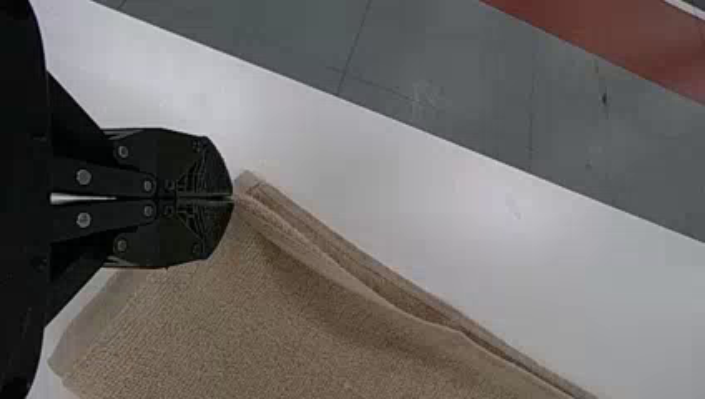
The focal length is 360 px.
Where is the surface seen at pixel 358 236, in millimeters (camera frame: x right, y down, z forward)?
(5, 31, 288)

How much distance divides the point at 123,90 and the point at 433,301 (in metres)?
0.295

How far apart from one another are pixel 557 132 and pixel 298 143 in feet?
5.341

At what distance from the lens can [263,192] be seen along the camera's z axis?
0.277 meters

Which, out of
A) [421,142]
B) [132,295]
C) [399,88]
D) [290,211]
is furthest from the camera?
[399,88]

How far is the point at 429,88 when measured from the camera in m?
1.483

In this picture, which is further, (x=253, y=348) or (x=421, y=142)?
(x=421, y=142)

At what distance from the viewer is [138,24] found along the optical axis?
307mm

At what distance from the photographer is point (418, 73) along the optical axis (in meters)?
1.498

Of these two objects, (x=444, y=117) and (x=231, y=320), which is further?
(x=444, y=117)

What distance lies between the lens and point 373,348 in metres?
0.256

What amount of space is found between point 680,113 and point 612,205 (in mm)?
906

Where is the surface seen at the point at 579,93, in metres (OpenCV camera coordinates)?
(1.106, -0.508, 1.741)

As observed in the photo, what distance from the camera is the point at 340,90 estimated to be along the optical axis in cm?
136.0

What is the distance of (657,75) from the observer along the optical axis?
1.996 meters

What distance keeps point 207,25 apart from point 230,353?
1383 millimetres

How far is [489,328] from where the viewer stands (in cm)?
28.9

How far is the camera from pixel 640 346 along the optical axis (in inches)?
12.60

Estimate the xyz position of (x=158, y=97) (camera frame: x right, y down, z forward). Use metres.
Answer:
(-0.156, -0.081, 0.287)

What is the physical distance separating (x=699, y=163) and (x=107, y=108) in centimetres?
246.2

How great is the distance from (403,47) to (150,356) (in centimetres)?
154.9

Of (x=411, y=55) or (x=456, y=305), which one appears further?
(x=411, y=55)

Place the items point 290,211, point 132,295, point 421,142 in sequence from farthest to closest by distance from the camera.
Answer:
point 421,142 > point 290,211 > point 132,295
